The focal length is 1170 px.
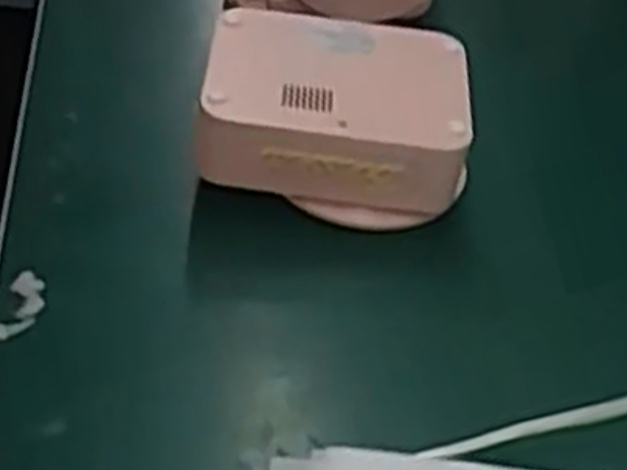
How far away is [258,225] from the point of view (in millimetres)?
559

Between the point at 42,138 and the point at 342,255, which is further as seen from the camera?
the point at 42,138

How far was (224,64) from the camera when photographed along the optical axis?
22.09 inches

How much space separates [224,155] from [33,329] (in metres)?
0.121

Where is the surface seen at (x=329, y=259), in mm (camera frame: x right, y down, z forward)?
(7, 11, 546)

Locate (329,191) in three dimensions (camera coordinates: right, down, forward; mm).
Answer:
(7, -21, 551)

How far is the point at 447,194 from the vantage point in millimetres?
559

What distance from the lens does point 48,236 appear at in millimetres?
537

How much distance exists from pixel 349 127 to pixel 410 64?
2.27 inches

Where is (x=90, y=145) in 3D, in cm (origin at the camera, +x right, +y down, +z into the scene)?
(-11.7, -4.7, 60.4)

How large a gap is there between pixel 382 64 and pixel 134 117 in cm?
14.0

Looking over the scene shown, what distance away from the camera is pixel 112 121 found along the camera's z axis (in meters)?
0.617

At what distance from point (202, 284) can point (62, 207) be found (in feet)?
0.275

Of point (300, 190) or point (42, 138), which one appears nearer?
point (300, 190)

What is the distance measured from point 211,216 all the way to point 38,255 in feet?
0.280

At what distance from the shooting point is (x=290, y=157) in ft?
1.772

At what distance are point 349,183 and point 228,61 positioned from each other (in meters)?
0.086

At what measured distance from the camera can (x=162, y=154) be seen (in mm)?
584

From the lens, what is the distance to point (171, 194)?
1.829 ft

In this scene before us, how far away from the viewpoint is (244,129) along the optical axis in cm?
53.3
